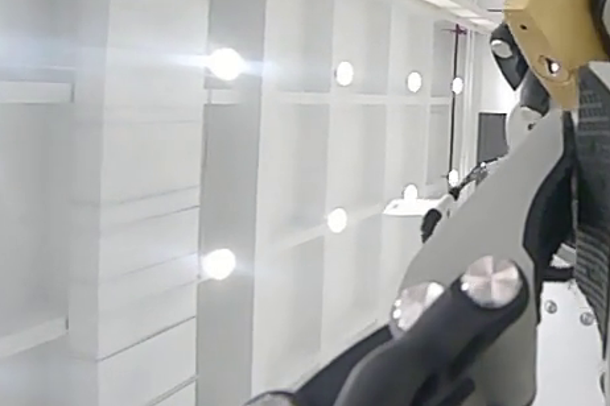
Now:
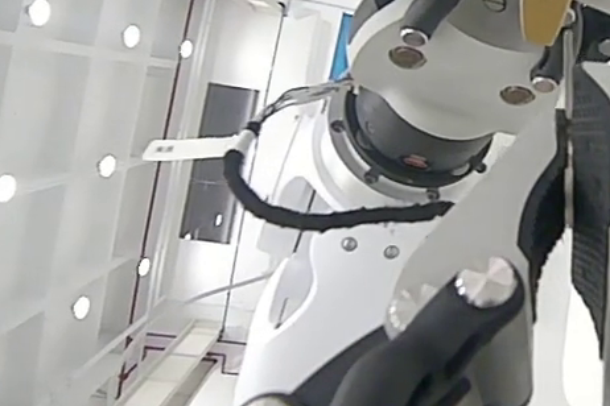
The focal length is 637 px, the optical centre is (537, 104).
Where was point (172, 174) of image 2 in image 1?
[460, 198]
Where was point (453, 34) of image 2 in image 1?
hidden
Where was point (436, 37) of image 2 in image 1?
hidden
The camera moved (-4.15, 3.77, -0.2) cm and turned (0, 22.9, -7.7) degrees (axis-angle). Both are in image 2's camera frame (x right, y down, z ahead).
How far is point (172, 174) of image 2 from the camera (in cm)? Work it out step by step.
Same point in image 1: (460, 198)
Lens distortion: too large to triangulate
Estimated depth ≈ 551.3 cm
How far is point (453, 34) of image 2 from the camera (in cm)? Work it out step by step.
Same point in image 1: hidden, so can't triangulate
Estimated depth ≈ 19.8 cm
